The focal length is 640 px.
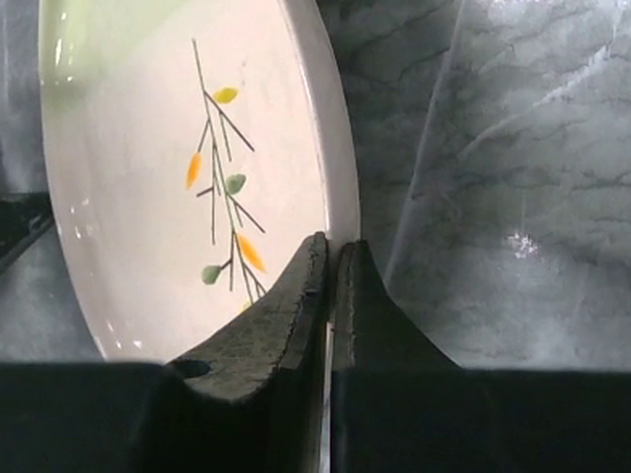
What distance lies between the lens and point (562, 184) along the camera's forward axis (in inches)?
5.91

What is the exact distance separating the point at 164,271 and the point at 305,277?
0.140 metres

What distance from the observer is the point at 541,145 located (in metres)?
0.151

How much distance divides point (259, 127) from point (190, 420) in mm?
146

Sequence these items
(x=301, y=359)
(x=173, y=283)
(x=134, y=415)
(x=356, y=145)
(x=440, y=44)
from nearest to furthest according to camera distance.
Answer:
(x=134, y=415), (x=301, y=359), (x=440, y=44), (x=356, y=145), (x=173, y=283)

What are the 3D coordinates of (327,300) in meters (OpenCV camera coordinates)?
(0.002, 0.011, 0.112)

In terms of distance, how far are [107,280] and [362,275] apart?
18.9cm

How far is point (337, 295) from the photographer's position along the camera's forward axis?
0.112 meters

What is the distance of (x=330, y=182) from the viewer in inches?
5.54

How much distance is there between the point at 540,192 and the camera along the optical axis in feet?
0.508

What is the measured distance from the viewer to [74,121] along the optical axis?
0.903ft

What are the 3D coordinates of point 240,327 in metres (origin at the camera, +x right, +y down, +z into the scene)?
(-0.011, 0.013, 0.094)

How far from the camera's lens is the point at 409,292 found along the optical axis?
0.191 meters

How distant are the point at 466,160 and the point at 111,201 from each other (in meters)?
0.160

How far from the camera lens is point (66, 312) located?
35.7cm

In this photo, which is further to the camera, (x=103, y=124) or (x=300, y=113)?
(x=103, y=124)

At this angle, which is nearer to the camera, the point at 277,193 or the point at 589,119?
the point at 589,119

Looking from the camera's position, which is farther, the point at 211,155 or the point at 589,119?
the point at 211,155

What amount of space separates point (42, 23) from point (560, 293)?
0.747 ft

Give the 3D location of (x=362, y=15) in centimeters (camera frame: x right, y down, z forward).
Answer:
(1.4, -6.4, 17.8)

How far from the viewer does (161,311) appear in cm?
25.4

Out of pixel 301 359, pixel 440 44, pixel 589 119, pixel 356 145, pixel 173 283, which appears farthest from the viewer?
pixel 173 283
